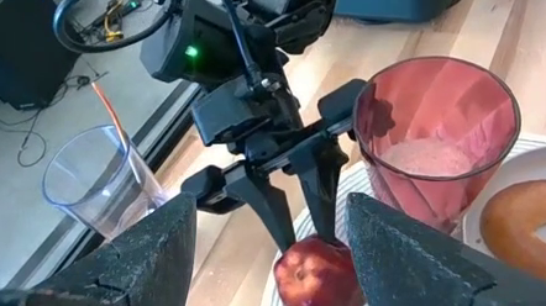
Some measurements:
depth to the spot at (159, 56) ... 12 inches
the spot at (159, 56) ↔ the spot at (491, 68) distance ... 14 inches
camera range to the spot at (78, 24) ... 119 inches
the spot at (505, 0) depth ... 21 inches
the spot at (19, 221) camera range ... 71 inches
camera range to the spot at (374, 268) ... 4 inches
